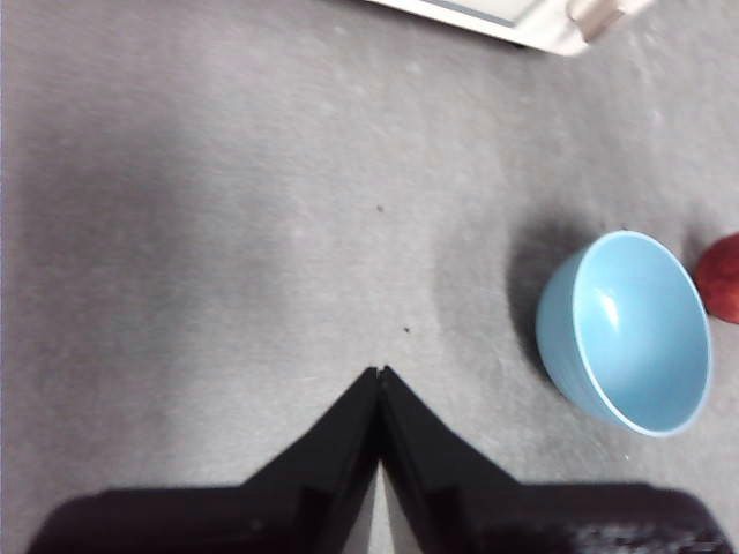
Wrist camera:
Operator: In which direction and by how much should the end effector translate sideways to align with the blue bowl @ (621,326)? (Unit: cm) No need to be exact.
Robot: Right 17 centimeters.
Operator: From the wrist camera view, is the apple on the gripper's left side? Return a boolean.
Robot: False
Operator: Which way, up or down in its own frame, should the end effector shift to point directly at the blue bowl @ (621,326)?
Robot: Down.
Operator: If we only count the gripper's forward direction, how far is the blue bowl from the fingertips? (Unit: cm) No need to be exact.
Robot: 22 centimeters.
